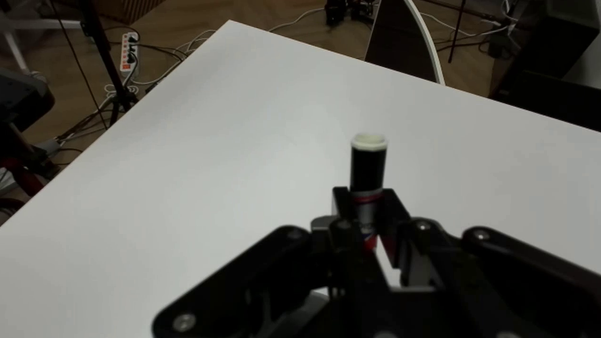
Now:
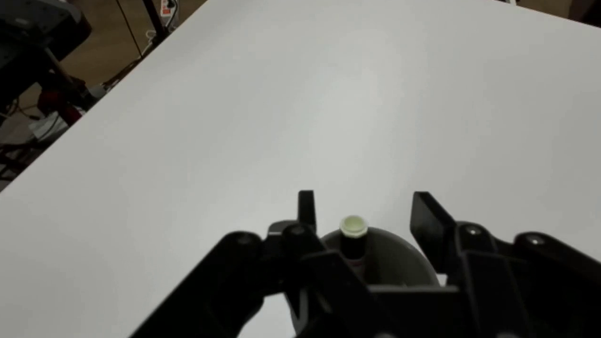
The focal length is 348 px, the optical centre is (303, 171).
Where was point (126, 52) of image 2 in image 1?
[83, 105]
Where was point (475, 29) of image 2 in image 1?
[403, 101]
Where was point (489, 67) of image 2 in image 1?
[415, 134]
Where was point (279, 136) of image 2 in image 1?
[235, 200]
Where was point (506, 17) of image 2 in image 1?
[428, 91]
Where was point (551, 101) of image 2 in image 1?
[465, 163]
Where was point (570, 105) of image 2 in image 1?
[480, 166]
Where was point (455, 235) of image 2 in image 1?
on the gripper
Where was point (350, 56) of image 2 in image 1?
[298, 125]
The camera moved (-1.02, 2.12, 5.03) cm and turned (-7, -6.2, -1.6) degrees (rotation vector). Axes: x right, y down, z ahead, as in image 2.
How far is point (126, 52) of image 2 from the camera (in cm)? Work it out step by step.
Same point in image 1: (83, 105)
Lens distortion: small
Corrected for the turn = (83, 105) rotated by (7, 6.2, 1.6) degrees = (129, 60)
Shift in y = 60 − 52 = 8 px, too small to triangulate
Estimated depth ≈ 162.5 cm
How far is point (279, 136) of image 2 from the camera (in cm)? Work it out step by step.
Same point in image 1: (235, 200)
Lens distortion: small
Corrected for the turn = (235, 200) rotated by (7, 6.2, 1.6) degrees = (273, 156)
Shift in y = 156 − 136 = 20 px
Pixels from centre = 156 − 171 = -15 px
Depth = (focal length × move down − pixels from centre × move ahead) ÷ shift = (348 × 2.12 − (-15) × 5.03) ÷ 20 = (737.76 − (-75.45)) ÷ 20 = 813.21 ÷ 20 = 40.7 cm
